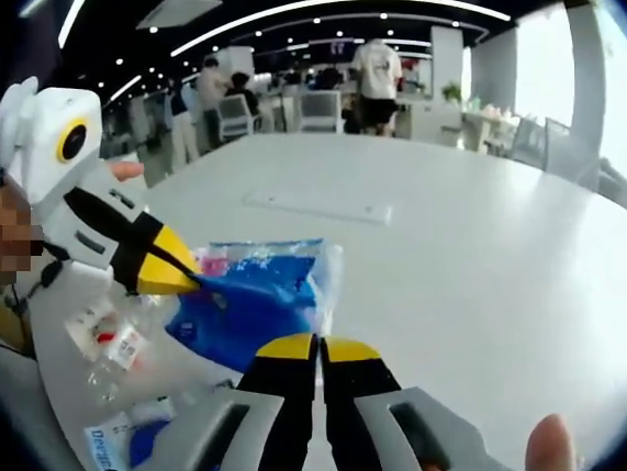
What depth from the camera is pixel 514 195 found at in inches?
16.89

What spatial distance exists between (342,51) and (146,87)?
4.329 meters

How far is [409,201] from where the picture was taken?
0.429 metres

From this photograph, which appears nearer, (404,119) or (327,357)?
(327,357)

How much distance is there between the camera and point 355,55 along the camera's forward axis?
6.338 ft

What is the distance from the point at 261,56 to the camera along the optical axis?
8.834 feet

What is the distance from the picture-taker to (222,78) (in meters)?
2.611

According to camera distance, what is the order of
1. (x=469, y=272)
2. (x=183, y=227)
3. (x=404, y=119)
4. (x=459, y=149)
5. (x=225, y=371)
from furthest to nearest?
(x=404, y=119), (x=459, y=149), (x=183, y=227), (x=469, y=272), (x=225, y=371)

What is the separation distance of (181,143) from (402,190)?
3.412 metres

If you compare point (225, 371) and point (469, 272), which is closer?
point (225, 371)

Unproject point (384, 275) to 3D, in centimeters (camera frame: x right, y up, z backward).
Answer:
(9.2, -5.1, -28.7)

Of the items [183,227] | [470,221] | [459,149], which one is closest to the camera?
[470,221]

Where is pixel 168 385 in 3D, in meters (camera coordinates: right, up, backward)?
(-0.155, -0.161, -0.174)

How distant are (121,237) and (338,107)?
2.385m

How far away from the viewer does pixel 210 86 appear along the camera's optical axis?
257.9 centimetres

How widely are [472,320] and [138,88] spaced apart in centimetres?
603.4

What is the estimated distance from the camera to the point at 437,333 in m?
0.209

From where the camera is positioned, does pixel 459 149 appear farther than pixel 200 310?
Yes

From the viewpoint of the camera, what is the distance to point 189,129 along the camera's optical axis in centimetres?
281.2

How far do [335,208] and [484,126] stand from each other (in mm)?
3318

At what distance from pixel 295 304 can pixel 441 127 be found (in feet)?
10.177

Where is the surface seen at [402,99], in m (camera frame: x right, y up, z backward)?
(1.077, 1.650, -2.332)

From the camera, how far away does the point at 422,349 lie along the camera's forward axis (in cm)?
19.8
